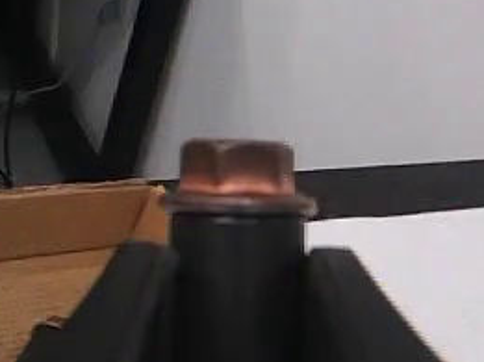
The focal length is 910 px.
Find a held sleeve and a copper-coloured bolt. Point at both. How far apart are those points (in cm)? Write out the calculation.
Held sleeve: pixel (234, 348), depth ≈ 10.7 cm
Copper-coloured bolt: pixel (242, 168), depth ≈ 11.1 cm
Gap in the image plane ≈ 2.0 cm
Depth gap = 11.1 − 10.7 = 0.4 cm
Distance = √(gap in the image plane² + depth gap²) = √(2.0² + 0.4²) = 2.0 cm
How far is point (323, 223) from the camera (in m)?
0.549
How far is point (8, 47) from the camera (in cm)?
207.4
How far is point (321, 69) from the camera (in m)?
1.146
